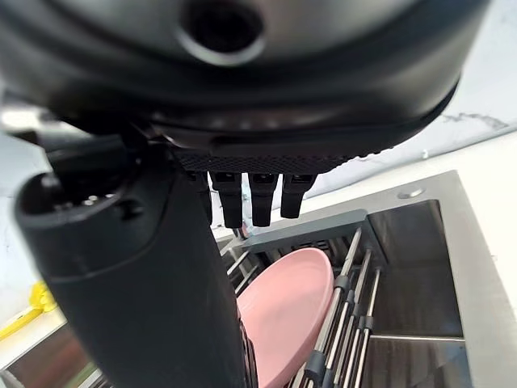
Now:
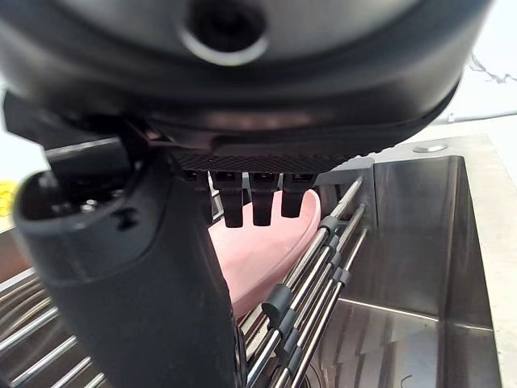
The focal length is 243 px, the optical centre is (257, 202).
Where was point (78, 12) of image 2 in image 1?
on the gripper
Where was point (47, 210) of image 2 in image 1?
on the gripper
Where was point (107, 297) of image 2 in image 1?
on the gripper
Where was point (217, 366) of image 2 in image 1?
on the gripper
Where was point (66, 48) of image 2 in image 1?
on the gripper
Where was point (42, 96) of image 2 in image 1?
on the gripper
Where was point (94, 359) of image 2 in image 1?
on the gripper
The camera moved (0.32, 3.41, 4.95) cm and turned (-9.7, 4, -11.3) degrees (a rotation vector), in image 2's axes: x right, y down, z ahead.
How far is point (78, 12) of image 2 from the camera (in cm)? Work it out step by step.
In image 1: it moves with the camera, so can't triangulate
Depth by eye ≈ 3.7 cm
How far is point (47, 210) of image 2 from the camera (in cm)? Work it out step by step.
In image 1: it moves with the camera, so can't triangulate
Depth by eye ≈ 5.1 cm
